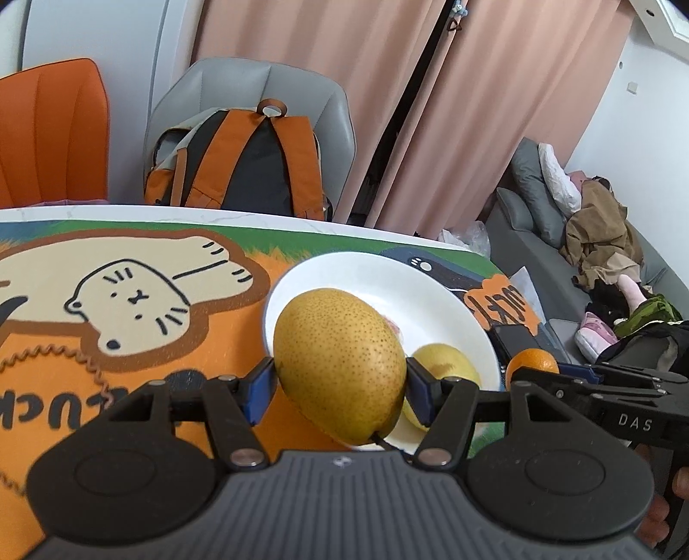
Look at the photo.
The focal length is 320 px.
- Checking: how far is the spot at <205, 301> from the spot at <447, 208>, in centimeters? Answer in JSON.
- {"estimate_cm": 183.7}
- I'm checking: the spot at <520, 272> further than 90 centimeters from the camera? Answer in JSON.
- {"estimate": true}
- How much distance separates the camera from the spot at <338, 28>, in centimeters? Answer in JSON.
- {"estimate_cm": 100.8}
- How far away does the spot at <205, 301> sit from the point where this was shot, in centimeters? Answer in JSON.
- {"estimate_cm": 26.7}
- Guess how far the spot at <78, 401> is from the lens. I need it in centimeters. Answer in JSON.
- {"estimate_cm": 15.9}
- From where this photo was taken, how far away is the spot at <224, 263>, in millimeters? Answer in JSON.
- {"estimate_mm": 309}
